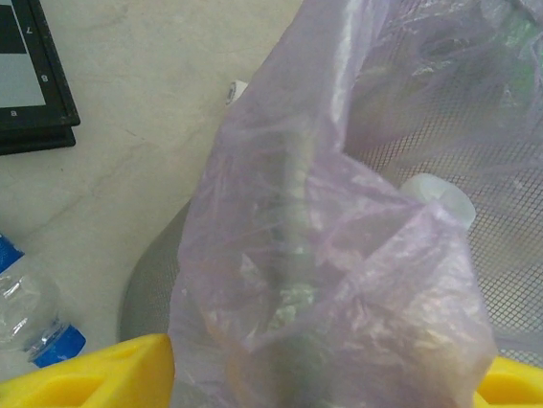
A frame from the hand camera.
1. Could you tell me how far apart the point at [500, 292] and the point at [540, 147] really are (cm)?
9.1 centimeters.
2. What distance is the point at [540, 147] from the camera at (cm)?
21.9 centimeters.
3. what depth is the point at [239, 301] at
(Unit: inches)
2.8 inches.
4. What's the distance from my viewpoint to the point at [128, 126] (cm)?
34.6 centimeters.
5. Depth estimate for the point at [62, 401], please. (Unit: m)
0.071 meters.
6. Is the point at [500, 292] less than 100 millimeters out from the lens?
No.
